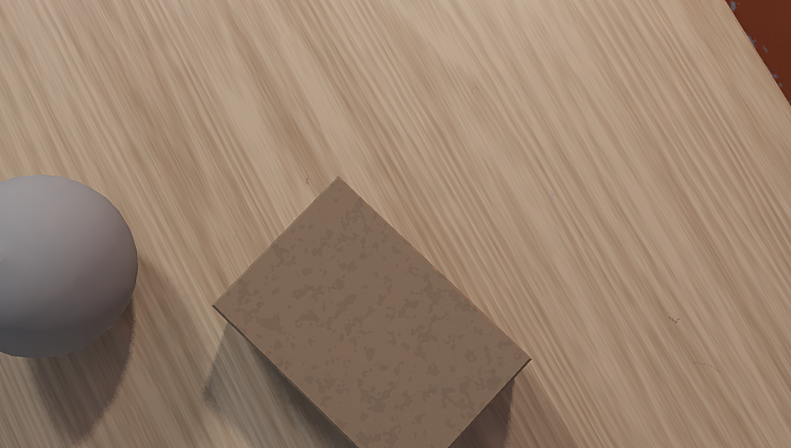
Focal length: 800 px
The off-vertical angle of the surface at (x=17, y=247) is 80 degrees.
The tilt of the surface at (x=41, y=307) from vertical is 53 degrees.
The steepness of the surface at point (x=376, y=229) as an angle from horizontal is 0 degrees.
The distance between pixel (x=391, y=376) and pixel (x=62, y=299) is 9.8 centimetres.
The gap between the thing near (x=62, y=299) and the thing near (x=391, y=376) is 2.7 centimetres.
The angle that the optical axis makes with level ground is 82 degrees.
